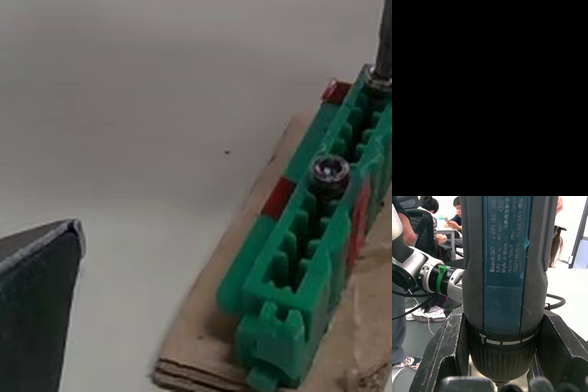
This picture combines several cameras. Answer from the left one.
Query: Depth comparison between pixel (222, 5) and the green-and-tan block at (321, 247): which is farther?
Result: Pixel (222, 5)
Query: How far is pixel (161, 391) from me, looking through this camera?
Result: 9.9 cm
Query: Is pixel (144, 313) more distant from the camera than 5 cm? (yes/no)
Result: Yes
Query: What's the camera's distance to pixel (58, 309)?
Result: 9.4 cm
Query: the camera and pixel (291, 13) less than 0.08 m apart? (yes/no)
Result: No
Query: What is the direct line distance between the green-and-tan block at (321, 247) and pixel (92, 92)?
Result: 6.2 cm
